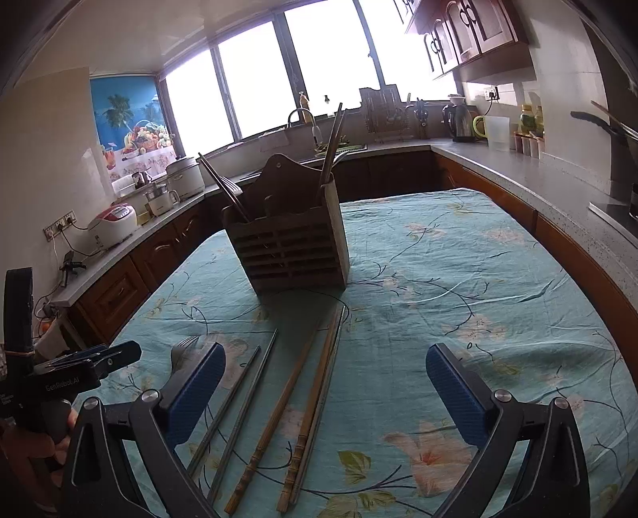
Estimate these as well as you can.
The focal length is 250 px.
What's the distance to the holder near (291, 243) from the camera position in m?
I'd say 0.291 m.
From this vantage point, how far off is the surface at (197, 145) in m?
About 1.771 m from the camera.
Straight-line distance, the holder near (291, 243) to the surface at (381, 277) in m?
About 0.122 m apart.
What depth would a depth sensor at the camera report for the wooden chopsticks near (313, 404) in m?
I'd estimate 0.185 m.
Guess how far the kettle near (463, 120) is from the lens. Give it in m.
Close to 0.962 m.
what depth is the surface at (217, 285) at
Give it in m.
Somewhere near 0.396 m.
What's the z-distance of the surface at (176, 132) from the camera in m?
It's 1.674 m away.
